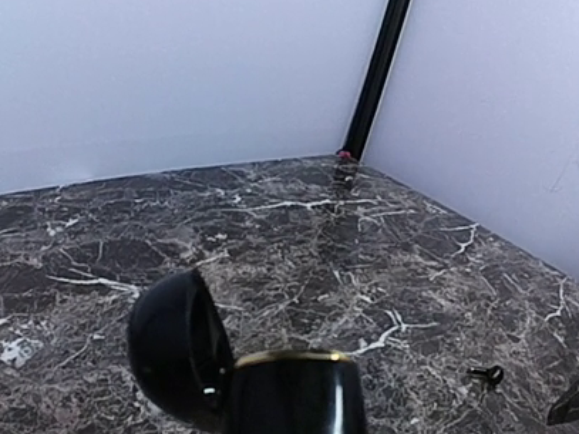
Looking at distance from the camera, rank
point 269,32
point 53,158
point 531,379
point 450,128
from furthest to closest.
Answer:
point 450,128
point 269,32
point 53,158
point 531,379

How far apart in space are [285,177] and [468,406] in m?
0.459

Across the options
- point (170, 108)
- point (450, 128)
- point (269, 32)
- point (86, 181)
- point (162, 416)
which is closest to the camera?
point (162, 416)

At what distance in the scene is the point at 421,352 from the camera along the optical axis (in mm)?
412

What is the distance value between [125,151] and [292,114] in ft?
1.041

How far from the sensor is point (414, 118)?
91.3 centimetres

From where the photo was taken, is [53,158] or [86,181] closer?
[53,158]

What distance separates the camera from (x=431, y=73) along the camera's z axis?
87.3 cm

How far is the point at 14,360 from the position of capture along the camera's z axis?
28.3 cm

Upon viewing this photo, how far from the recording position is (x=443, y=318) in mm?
473

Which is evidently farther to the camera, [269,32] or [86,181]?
[269,32]

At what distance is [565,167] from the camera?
72.7 cm

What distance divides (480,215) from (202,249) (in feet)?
1.870

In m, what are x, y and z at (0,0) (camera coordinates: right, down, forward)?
(-0.295, -0.226, 0.409)

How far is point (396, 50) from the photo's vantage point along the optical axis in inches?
36.07

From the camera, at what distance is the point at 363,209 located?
0.692 m

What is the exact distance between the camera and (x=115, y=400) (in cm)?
28.2

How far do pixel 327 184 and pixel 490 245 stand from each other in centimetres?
26.7

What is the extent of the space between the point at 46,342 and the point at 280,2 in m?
0.584

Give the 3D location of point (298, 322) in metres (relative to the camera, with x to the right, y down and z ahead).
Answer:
(0.007, 0.090, 0.412)

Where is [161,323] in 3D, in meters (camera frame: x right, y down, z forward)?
(-0.019, 0.016, 0.070)

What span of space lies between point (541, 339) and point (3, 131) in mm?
643

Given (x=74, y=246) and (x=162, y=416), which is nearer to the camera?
(x=162, y=416)
